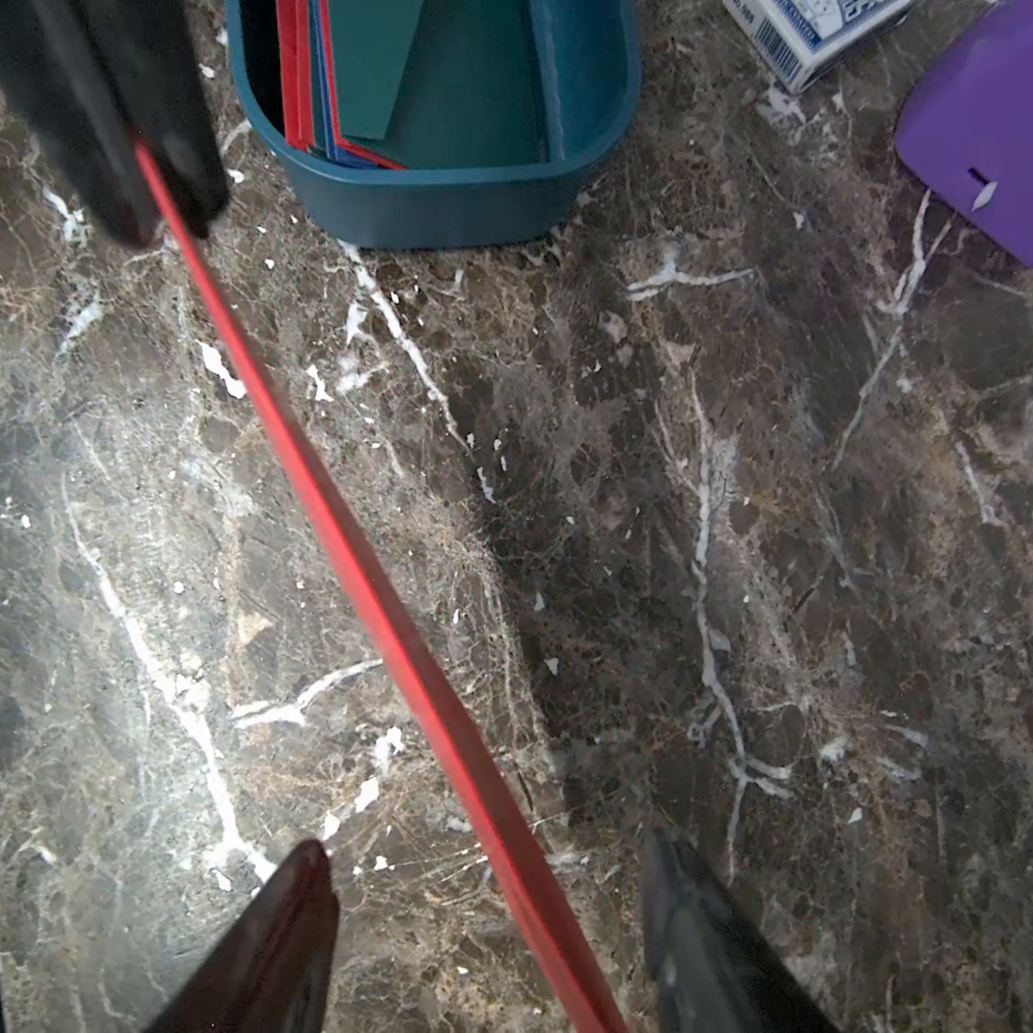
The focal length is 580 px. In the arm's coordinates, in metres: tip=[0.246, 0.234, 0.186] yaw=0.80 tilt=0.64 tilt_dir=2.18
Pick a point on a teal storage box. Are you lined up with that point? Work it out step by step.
Teal storage box: pixel (368, 206)
Where the gripper would land if it went straight down: (487, 861)
Offset right in the picture ~ -0.034 m
Offset up in the picture ~ 0.197 m
Picture right, in the arm's axes = (cos(yaw), sin(yaw)) = (cos(0.80), sin(0.80)) = (0.697, 0.717)
Picture up, in the arm's axes = (-sin(yaw), cos(yaw)) = (-0.717, 0.697)
Move = offset right * picture right + offset up * picture up = -0.034 * (0.697, 0.717) + 0.197 * (-0.717, 0.697) = (-0.165, 0.113) m
Goal = tip + move = (0.246, 0.234) + (-0.165, 0.113) = (0.081, 0.347) m
Distance to move = sqrt((-0.165)**2 + 0.113**2) = 0.200 m
Lined up (within 0.02 m)? 0.200 >= 0.02, so no
